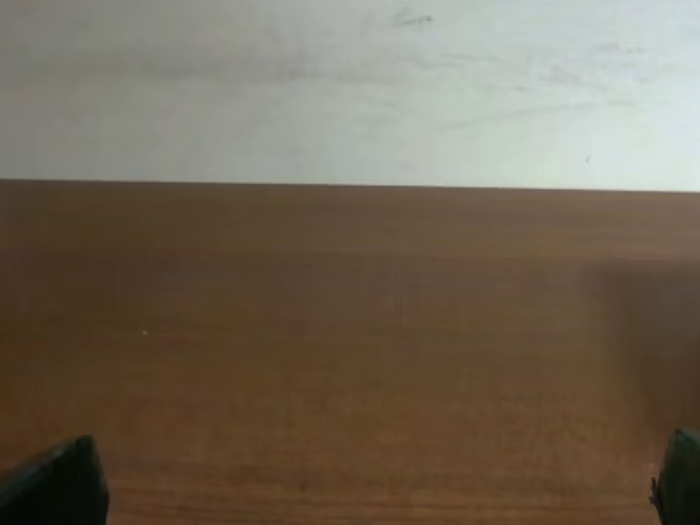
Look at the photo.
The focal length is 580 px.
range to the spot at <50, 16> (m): 0.601
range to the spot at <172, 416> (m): 0.342
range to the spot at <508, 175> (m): 0.612
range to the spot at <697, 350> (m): 0.364
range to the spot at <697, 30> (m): 0.511
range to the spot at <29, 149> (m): 0.683
